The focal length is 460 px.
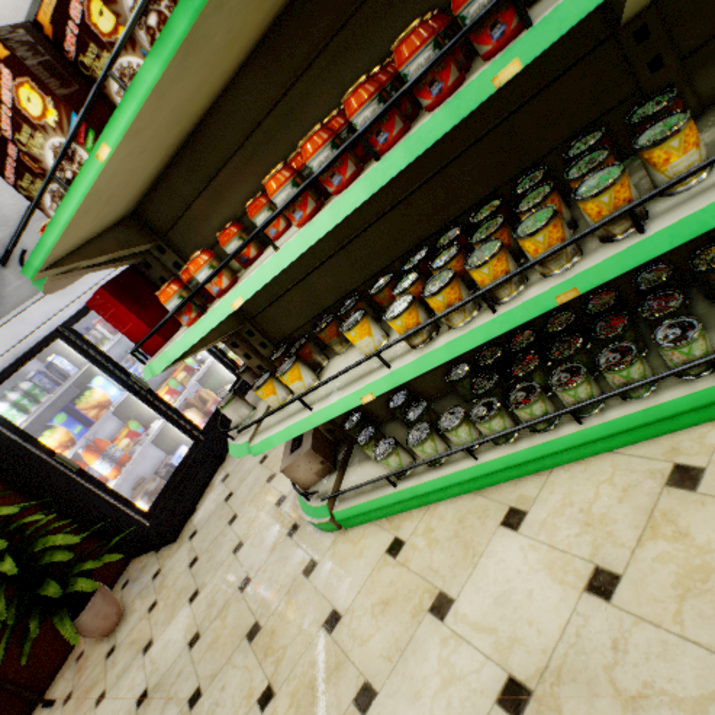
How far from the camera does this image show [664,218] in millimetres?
1250

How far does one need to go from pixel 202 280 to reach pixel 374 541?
4.88ft

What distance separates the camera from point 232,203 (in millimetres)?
2169

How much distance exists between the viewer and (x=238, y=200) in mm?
2153

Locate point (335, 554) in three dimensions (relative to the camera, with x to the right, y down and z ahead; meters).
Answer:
(-0.11, 1.07, 2.46)

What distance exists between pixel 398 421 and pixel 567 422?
1.09 meters

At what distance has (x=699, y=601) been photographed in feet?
3.94

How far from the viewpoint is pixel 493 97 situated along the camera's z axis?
1658 mm

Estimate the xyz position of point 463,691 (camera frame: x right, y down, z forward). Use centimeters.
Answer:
(35, 110, 147)

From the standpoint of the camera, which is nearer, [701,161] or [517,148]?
[701,161]

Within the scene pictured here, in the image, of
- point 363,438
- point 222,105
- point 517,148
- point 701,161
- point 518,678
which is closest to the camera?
point 701,161

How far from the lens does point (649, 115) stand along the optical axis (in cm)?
138

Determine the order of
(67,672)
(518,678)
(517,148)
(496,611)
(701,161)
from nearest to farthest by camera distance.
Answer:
(701,161), (518,678), (496,611), (517,148), (67,672)

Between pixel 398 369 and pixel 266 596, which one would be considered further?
pixel 266 596

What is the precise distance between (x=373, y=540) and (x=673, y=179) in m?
1.94

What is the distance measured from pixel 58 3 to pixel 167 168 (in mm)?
698

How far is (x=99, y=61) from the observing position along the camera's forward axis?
5.13 ft

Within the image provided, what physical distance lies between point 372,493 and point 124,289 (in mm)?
1638

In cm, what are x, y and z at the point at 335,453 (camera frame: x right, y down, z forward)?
(-13, 62, 294)

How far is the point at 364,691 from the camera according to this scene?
1.73 meters

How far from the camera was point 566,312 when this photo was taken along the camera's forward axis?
202 cm

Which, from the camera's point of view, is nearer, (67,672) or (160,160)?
(160,160)

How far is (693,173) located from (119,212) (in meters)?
2.14
